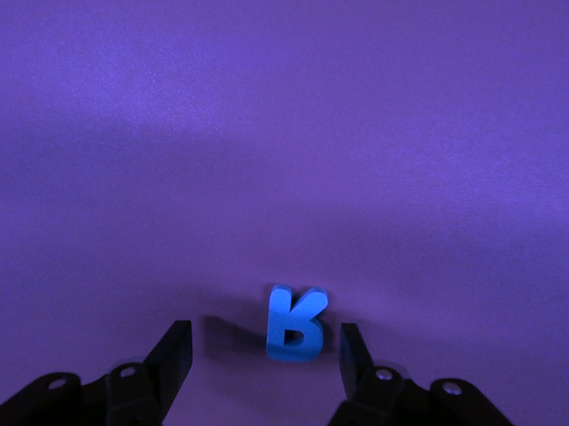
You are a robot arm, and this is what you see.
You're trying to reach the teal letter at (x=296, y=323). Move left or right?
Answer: right
